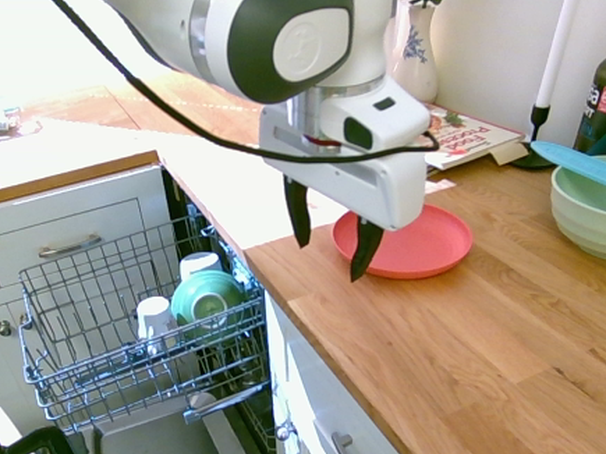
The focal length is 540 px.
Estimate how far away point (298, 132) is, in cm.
54.9
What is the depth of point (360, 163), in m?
0.50
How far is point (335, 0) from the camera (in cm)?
37.4
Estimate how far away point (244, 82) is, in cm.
38.8
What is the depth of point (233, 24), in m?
0.36
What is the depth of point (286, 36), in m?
0.37
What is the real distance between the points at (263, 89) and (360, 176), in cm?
15.1
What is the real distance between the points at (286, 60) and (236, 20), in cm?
4.3
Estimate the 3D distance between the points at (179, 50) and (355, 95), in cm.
15.1
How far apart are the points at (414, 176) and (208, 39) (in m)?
0.21
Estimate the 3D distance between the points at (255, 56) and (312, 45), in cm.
4.5
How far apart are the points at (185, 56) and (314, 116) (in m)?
0.12
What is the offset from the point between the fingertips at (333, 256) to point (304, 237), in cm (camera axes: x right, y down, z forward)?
-3.3, -2.5, 1.3
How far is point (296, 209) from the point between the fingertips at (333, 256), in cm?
7.1
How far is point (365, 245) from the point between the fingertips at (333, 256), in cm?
7.7
